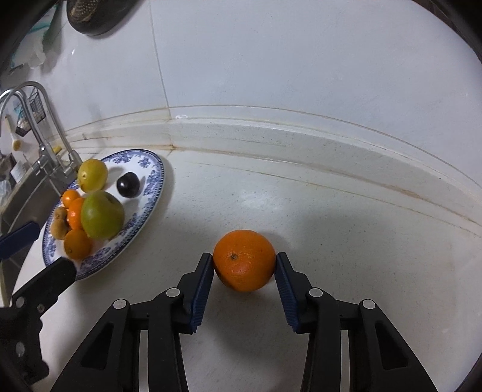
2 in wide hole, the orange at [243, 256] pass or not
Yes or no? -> Yes.
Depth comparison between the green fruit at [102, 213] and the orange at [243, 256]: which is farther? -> The green fruit.
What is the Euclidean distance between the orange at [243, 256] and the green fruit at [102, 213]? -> Approx. 13.0 cm.
